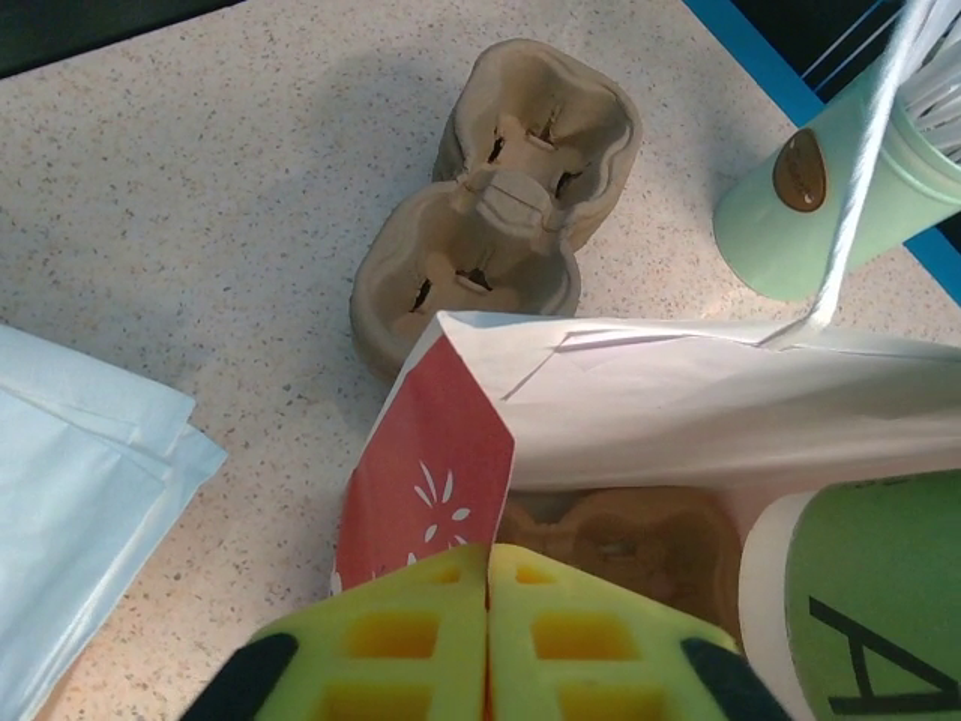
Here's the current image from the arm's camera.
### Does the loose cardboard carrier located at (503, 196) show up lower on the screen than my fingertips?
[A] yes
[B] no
[B]

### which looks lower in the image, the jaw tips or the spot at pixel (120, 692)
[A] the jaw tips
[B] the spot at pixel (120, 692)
[B]

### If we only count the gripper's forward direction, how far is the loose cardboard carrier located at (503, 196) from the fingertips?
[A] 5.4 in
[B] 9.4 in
[B]

